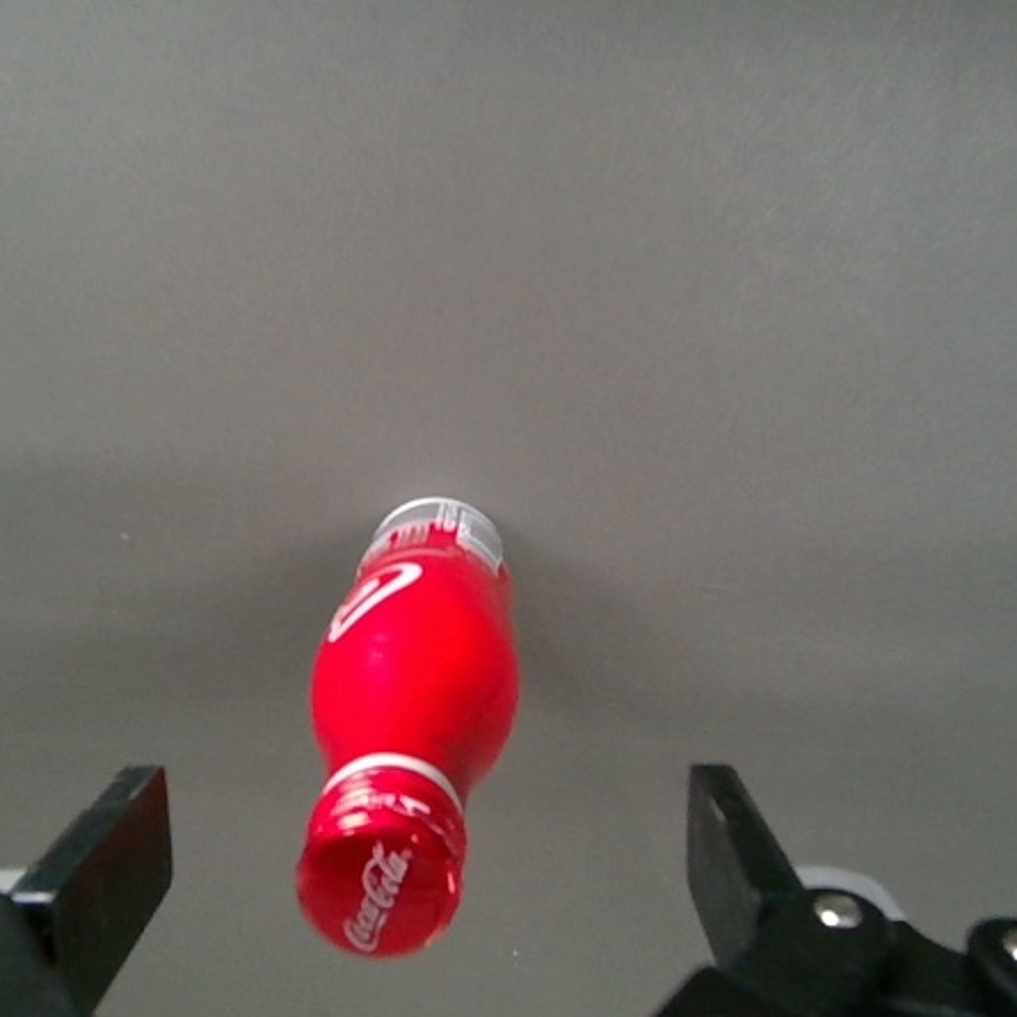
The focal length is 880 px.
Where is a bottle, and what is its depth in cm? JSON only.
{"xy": [414, 677], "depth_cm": 19.5}
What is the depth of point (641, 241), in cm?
30.4
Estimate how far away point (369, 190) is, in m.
0.300
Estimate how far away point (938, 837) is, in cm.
34.6
